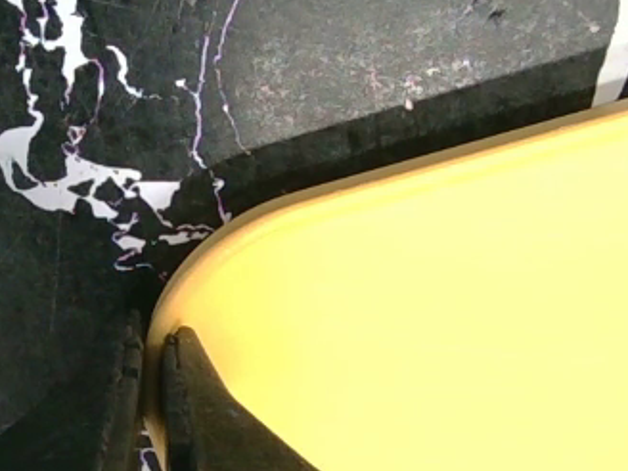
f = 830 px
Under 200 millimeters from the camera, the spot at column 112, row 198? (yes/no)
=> Yes.
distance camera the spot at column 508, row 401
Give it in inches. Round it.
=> Approximately 7 inches.
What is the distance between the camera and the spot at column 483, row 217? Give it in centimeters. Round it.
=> It's 15 centimeters away.
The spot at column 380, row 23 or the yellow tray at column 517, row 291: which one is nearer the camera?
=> I'd say the spot at column 380, row 23.
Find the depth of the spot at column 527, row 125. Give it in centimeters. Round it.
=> Close to 15 centimeters.
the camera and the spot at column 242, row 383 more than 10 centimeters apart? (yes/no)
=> Yes.
